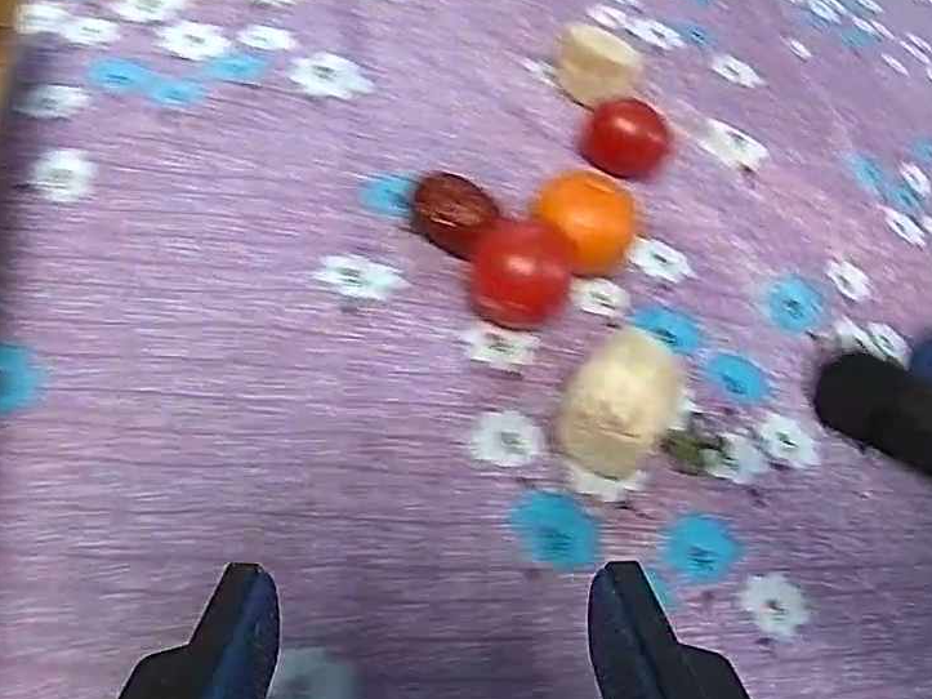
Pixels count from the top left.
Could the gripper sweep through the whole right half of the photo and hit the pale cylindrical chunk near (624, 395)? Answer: yes
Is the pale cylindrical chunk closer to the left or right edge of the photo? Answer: right
